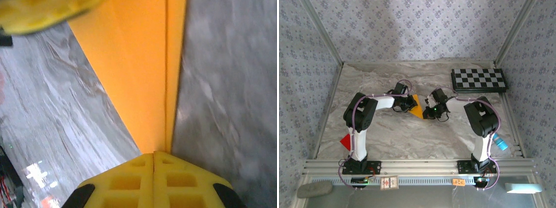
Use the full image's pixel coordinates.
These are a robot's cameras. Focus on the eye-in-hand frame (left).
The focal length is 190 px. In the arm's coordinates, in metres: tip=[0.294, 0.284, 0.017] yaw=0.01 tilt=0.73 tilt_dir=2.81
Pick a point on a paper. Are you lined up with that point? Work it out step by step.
Paper: at (141, 70)
Spot straight below the gripper: (158, 159)
Gap right in the image ≈ -0.006 m
Gap up in the image ≈ 0.045 m
Image right, in the arm's axes = (cos(yaw), sin(yaw)) = (cos(0.01), sin(0.01)) = (1.000, 0.010)
Image up, in the arm's axes = (-sin(yaw), cos(yaw)) = (-0.010, 1.000)
Move = gap right × image right + gap up × image up = -0.006 × (1.000, 0.010) + 0.045 × (-0.010, 1.000) = (-0.006, 0.045) m
Goal = tip + move = (0.294, 0.284) + (-0.006, 0.045) = (0.288, 0.329) m
Length of the move = √((-0.006)² + 0.045²) = 0.045 m
Lined up (within 0.02 m)? 0.045 ≥ 0.02, so no
